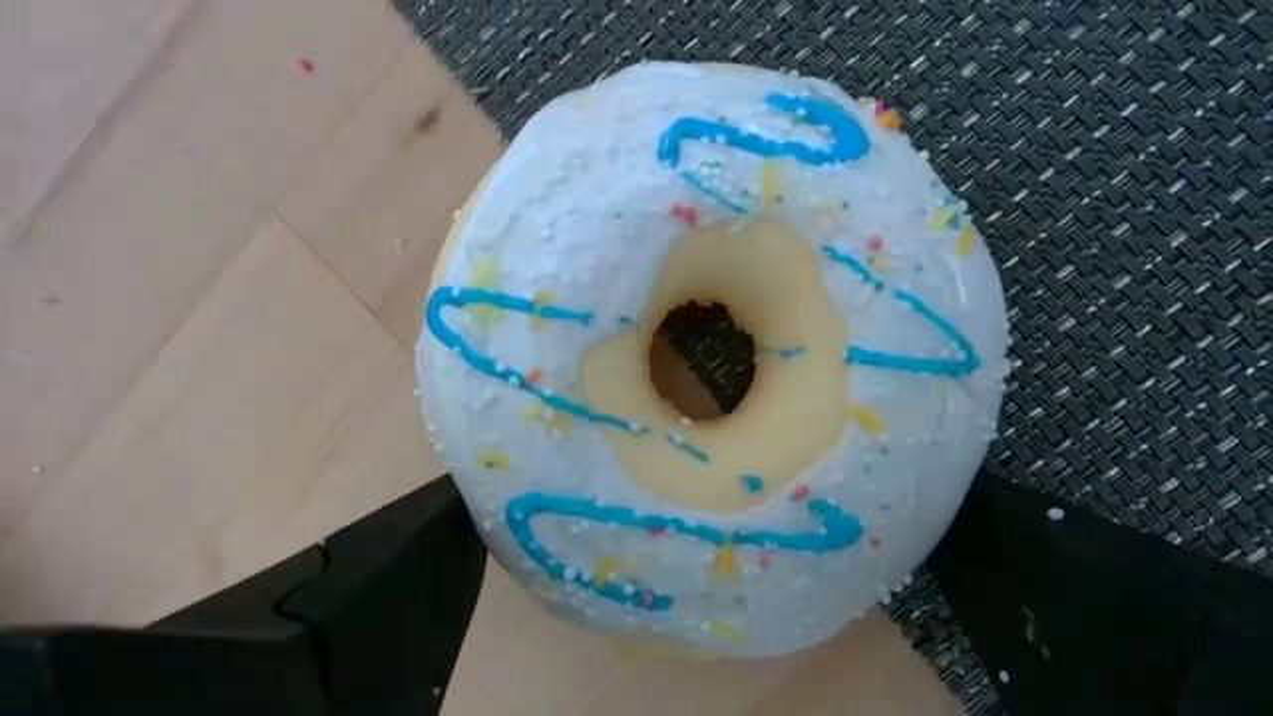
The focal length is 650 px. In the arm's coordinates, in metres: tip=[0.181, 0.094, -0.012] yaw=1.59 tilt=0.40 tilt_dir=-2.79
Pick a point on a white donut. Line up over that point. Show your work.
White donut: at (719, 358)
Spot straight below the gripper: (701, 477)
Offset right in the image ~ 0.002 m
Offset up in the image ~ 0.020 m
Image right, in the arm's axes = (cos(yaw), sin(yaw)) = (cos(1.59), sin(1.59)) = (-0.019, 1.000)
Image up, in the arm's axes = (-sin(yaw), cos(yaw)) = (-1.000, -0.019)
Move = offset right * image right + offset up * image up = 0.002 * (-0.019, 1.000) + 0.020 * (-1.000, -0.019) = (-0.020, 0.002) m
New position = tip + move = (0.181, 0.094) + (-0.020, 0.002) = (0.161, 0.096) m
Distance to move = sqrt((-0.020)**2 + 0.002**2) = 0.02010 m
Already lined up (within 0.02 m)? 0.02010 >= 0.02, so no
